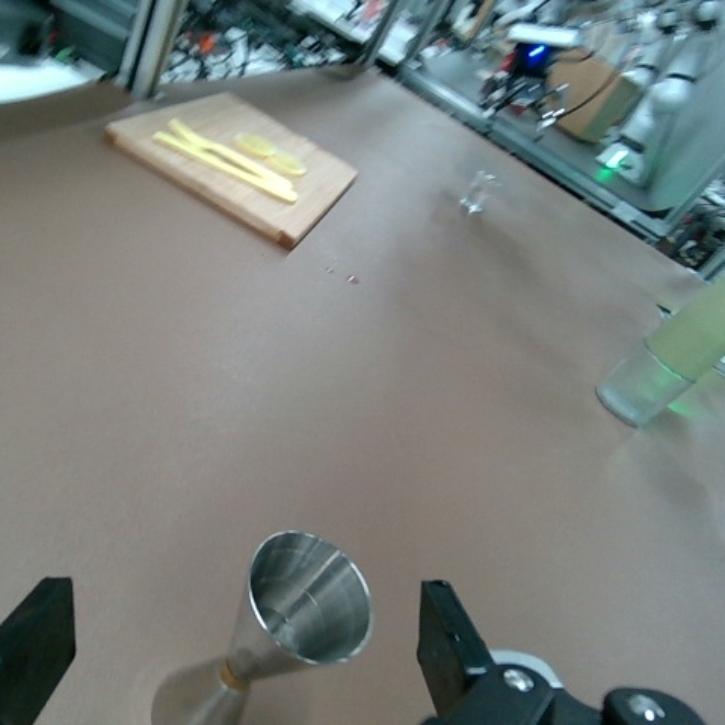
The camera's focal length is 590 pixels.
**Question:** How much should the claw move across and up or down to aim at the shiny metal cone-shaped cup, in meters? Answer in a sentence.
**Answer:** Shift it 0.018 meters to the right and 0.041 meters down.

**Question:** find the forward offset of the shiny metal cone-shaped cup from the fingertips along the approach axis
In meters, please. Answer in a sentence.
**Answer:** I'd say 0.070 meters.

